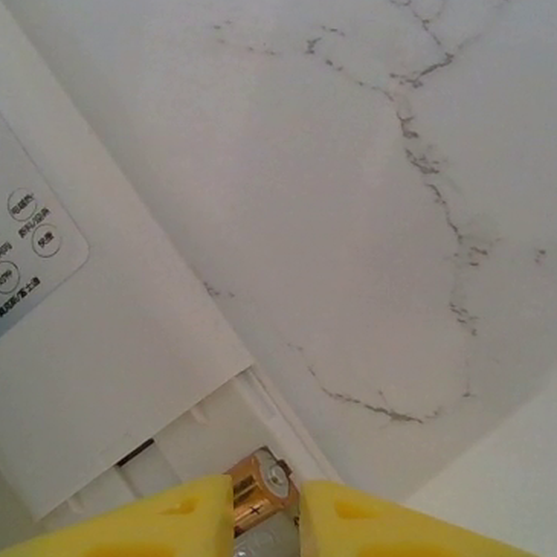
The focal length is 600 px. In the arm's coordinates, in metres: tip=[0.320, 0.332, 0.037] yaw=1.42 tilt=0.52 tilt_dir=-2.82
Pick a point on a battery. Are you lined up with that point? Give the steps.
Battery: pixel (266, 490)
Going straight down, the gripper lands at: (281, 488)
Offset right in the picture ≈ -0.003 m
Offset up in the picture ≈ 0.000 m
Picture right, in the arm's axes = (cos(yaw), sin(yaw)) = (cos(1.42), sin(1.42)) = (0.150, 0.989)
Picture up, in the arm's axes = (-sin(yaw), cos(yaw)) = (-0.989, 0.150)
Move = offset right × picture right + offset up × picture up = -0.003 × (0.150, 0.989) + 0.000 × (-0.989, 0.150) = (0.000, -0.003) m
Target = tip + move = (0.320, 0.332) + (0.000, -0.003) = (0.320, 0.329) m
Distance to move = √(0.000² + (-0.003)²) = 0.003 m
Lined up (within 0.02 m)? 0.003 < 0.02, so yes
